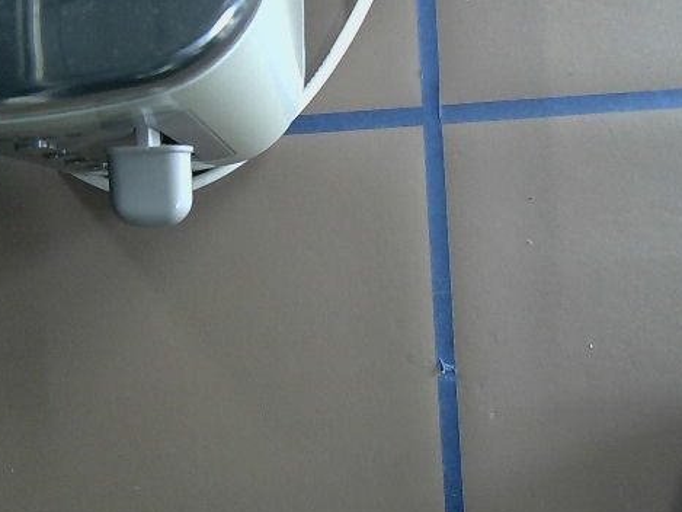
The spot at pixel 614,335 and the spot at pixel 80,144: distance?
A. 55.5 centimeters
B. 27.7 centimeters
C. 13.8 centimeters
B. 27.7 centimeters
Give me the range from the camera to the spot at pixel 236,69.
A. 10.8 centimeters
B. 19.9 centimeters
B. 19.9 centimeters
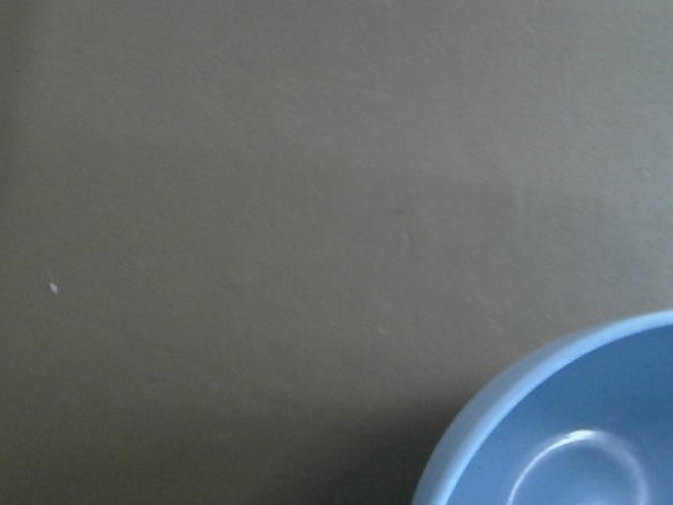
The spot at pixel 193,299 and the spot at pixel 228,54: distance?
A. 12.3 centimeters
B. 6.9 centimeters
C. 3.9 centimeters
B. 6.9 centimeters
Give me the range from the camera to the spot at pixel 193,299.
A. 30.7 centimeters
B. 18.3 centimeters
B. 18.3 centimeters
